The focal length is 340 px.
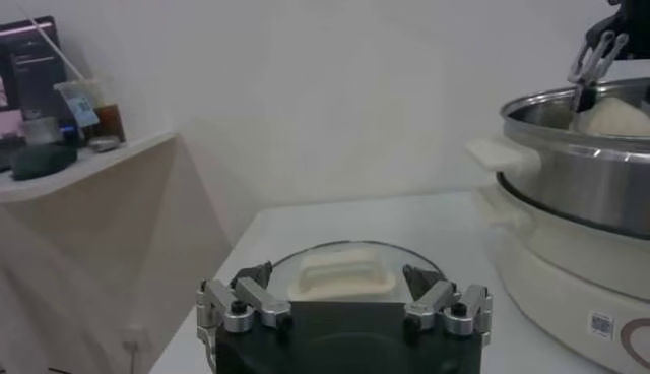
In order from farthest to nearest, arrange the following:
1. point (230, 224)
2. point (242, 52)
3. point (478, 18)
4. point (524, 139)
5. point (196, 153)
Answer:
1. point (230, 224)
2. point (196, 153)
3. point (242, 52)
4. point (478, 18)
5. point (524, 139)

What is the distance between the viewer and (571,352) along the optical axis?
1.080 feet

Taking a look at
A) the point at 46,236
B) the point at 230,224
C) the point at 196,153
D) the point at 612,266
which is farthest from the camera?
the point at 46,236

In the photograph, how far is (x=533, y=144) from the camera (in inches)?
11.56

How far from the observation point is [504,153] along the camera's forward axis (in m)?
0.311

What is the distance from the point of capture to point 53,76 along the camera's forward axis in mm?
671

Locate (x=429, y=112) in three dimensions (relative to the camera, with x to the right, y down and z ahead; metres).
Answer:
(0.199, -0.148, 0.648)

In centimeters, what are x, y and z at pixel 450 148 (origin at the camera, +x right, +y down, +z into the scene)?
(24.8, -7.9, 66.8)

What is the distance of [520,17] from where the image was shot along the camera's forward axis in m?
0.570

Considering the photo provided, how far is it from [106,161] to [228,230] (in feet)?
1.049

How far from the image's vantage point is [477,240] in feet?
1.716

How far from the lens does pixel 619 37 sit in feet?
1.065

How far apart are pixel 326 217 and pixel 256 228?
0.476 ft

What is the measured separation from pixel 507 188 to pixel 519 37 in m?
0.383

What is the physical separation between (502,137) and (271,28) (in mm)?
474

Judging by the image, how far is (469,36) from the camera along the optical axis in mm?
590

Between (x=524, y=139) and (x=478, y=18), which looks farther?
(x=478, y=18)

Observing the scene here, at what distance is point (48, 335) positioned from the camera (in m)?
1.036

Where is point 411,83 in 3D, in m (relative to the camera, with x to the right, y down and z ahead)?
(0.162, -0.198, 0.633)

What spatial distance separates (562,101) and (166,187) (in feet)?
2.556

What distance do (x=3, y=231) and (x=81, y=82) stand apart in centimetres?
61.4

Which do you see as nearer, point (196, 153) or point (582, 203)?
point (582, 203)

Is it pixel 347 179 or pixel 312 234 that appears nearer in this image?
pixel 312 234
